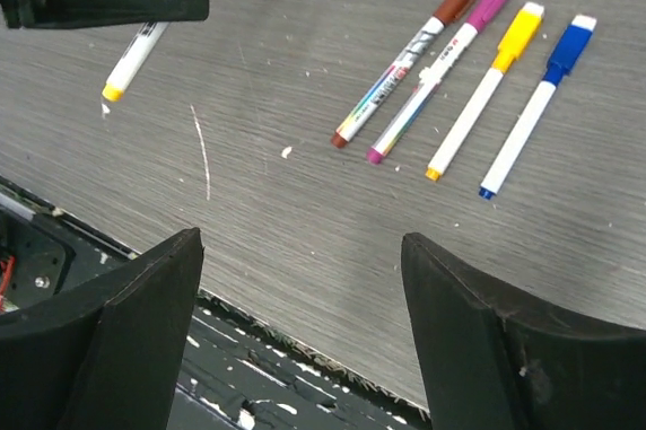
Q1. For this image, determine the depth of the pen at <575, 38>.
A1. 23.5 cm.

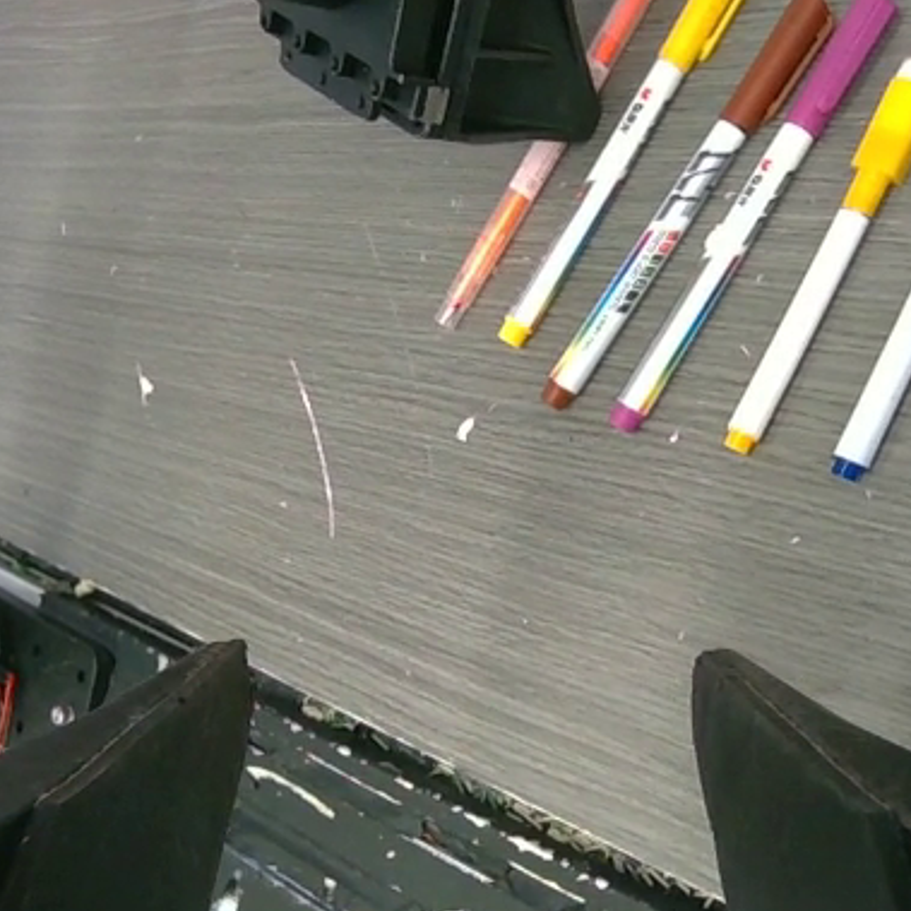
Q2. For this image, determine the depth of the white scratch at <289, 361>.
A2. 39.0 cm.

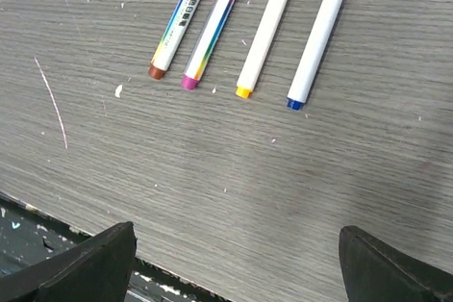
Q3. For this image, determine the depth of the yellow pen at <275, 9>.
A3. 19.8 cm.

